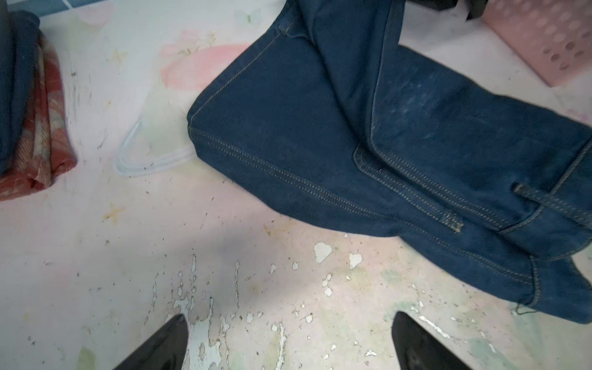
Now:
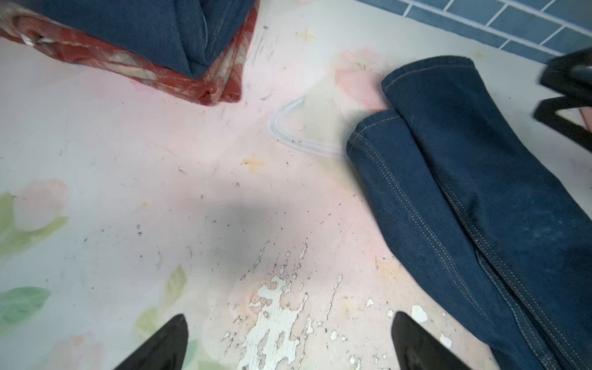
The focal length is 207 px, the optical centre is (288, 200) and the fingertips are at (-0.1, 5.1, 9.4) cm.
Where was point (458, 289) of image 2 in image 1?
[340, 209]
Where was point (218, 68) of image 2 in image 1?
[32, 148]
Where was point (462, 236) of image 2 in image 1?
[323, 160]
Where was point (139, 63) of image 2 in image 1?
out of view
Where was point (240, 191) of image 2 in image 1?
[112, 246]
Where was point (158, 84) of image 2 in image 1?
out of view
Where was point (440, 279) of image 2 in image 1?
[319, 211]
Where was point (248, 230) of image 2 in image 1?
[134, 277]
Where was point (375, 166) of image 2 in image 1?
[214, 150]
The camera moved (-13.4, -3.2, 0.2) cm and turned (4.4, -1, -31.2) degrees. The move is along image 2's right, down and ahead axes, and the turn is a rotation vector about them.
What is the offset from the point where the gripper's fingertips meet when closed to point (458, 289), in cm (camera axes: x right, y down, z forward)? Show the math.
Same point in image 1: (340, 209)
Lens distortion: small
Without the rotation = (340, 209) rotated by (-4.4, 1, 31.2) degrees = (328, 251)
Shift in x = 328 − 458 = -130 px
Pixels from centre = 328 − 288 = 40 px
Depth = (focal length × move right − pixels from centre × move ahead) ÷ shift = (207 × (-13.4) − 40 × 0.2) ÷ (-130) = (-2773.8 − 8) ÷ (-130) = -2781.8 ÷ (-130) = 21.4 cm
Right of the camera ≈ 17.6 cm
Down from the camera ≈ 8.5 cm
From the fingertips = (right, down, depth) − fingertips = (17.6, 8.5, 21.4) − (-0.1, 5.1, 9.4) = (17.7, 3.4, 12.0) cm
Between the fingers? no
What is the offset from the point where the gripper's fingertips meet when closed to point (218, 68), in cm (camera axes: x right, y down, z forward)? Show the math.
Same point in image 1: (32, 148)
Lens distortion: small
Without the rotation = (32, 148) rotated by (-4.4, 1, 31.2) degrees = (106, 48)
Shift in x = 106 − 218 = -112 px
Pixels from centre = 106 − 288 = -182 px
Depth = (focal length × move right − pixels from centre × move ahead) ÷ shift = (207 × (-13.4) − (-182) × 0.2) ÷ (-112) = (-2773.8 − (-36.4)) ÷ (-112) = -2737.4 ÷ (-112) = 24.4 cm
Right of the camera ≈ -8.3 cm
Down from the camera ≈ -14.6 cm
From the fingertips = (right, down, depth) − fingertips = (-8.3, -14.6, 24.4) − (-0.1, 5.1, 9.4) = (-8.2, -19.7, 15.0) cm
Between the fingers? no
